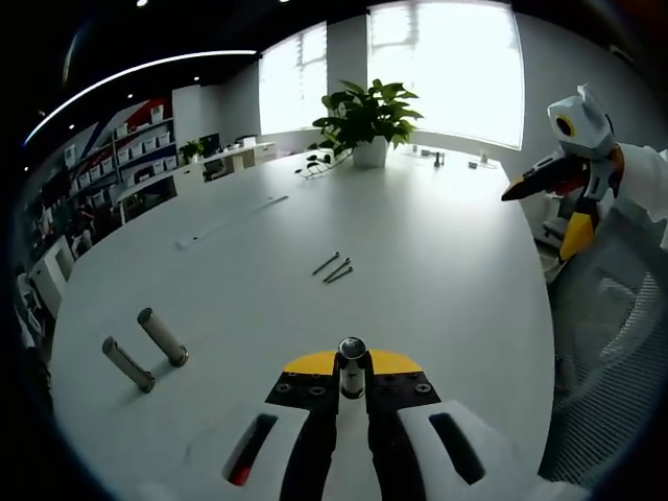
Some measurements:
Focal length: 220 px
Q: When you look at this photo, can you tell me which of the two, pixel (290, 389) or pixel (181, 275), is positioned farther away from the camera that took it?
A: pixel (181, 275)
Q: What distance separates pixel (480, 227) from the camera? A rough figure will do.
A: roughly 38 cm
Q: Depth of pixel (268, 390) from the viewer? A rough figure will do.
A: roughly 15 cm
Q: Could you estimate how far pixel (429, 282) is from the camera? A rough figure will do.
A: roughly 25 cm
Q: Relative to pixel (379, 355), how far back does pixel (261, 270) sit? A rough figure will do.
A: roughly 18 cm
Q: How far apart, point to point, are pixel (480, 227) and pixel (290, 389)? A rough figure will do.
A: roughly 43 cm
